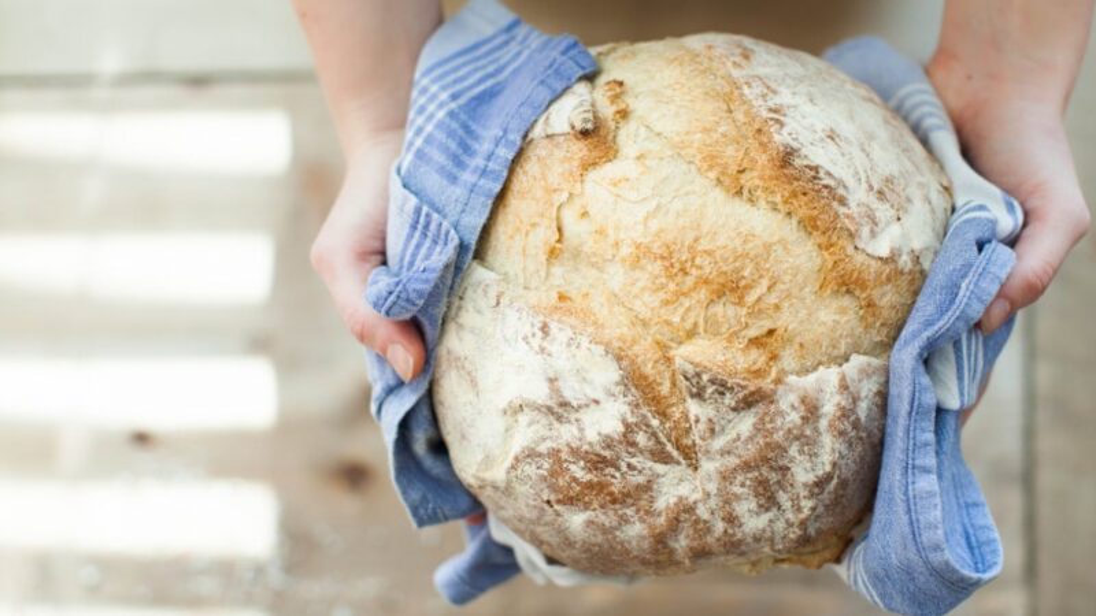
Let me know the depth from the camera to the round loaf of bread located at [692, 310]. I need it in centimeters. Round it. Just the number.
79
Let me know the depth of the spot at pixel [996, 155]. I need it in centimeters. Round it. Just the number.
90
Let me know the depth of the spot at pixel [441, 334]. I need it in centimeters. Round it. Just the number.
84
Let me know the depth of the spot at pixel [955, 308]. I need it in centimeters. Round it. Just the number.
79
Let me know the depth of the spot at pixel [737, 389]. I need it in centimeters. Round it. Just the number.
78
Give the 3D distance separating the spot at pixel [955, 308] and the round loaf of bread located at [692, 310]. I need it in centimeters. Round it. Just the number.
12
